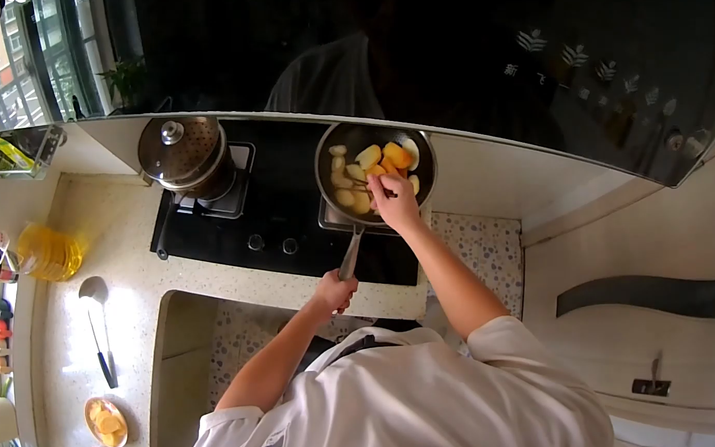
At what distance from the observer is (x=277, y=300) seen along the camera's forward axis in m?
0.80

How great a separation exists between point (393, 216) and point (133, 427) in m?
0.96

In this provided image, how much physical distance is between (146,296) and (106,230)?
0.28 metres

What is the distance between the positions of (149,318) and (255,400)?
0.56 metres

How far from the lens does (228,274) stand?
2.617ft

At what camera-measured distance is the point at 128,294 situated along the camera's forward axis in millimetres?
764

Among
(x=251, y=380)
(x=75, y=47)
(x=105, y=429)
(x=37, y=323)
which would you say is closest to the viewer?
(x=251, y=380)

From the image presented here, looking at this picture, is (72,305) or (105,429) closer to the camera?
(105,429)

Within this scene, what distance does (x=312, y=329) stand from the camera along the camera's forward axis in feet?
1.89

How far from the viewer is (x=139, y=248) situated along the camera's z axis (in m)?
0.80

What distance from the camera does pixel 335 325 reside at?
1554mm

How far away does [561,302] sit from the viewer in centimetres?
136.1

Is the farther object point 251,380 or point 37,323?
point 37,323

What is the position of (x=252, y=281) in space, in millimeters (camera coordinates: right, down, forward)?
(-273, 156, 802)

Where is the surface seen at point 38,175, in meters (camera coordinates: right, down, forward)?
(-0.742, -0.102, 0.460)

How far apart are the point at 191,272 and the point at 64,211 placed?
0.62m

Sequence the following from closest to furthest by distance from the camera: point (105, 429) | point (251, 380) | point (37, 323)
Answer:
point (251, 380) < point (105, 429) < point (37, 323)

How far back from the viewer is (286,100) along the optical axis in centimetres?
39.5

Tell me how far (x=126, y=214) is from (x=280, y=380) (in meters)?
0.76

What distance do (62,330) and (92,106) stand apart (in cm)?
98.2

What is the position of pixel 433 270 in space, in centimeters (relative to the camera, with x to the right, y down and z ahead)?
(13.5, 8.3, 54.9)

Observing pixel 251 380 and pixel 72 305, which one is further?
pixel 72 305

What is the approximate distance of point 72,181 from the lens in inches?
32.10
